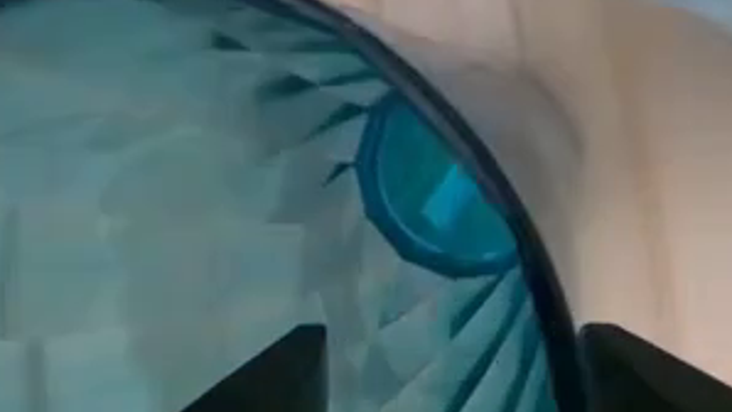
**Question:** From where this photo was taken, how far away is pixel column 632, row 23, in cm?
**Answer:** 21.0 cm

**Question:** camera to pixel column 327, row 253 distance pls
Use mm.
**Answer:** 234 mm

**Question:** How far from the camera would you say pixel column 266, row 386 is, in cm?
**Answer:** 8.3 cm

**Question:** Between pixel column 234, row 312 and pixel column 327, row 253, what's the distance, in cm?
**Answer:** 3.6 cm

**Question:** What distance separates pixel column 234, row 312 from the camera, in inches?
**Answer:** 9.6 in

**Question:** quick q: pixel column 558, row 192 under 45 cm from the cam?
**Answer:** yes

